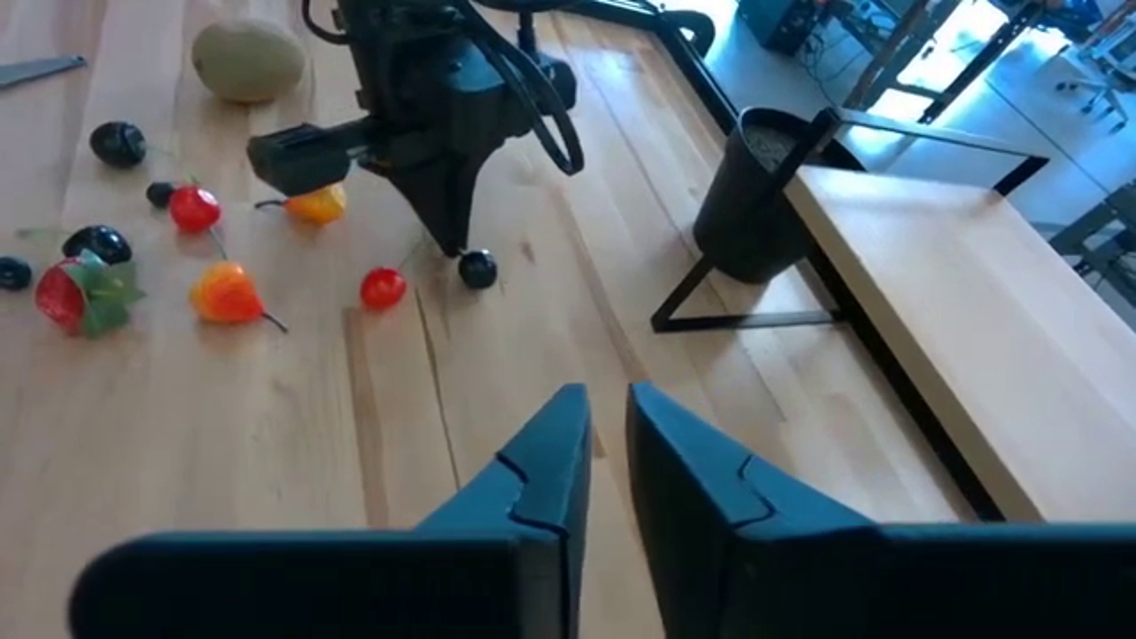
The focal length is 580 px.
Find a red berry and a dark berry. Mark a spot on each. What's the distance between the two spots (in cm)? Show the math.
Red berry: at (384, 284), depth ≈ 31.9 cm
Dark berry: at (116, 139), depth ≈ 31.5 cm
Difference in the image plane ≈ 16.7 cm
Depth difference = 31.9 - 31.5 = 0.4 cm
Total distance = √(difference in the image plane² + depth difference²) = √(16.7² + 0.4²) = 16.7 cm
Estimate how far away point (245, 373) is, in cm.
28.1
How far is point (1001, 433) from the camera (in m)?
0.223
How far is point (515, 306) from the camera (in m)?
0.369
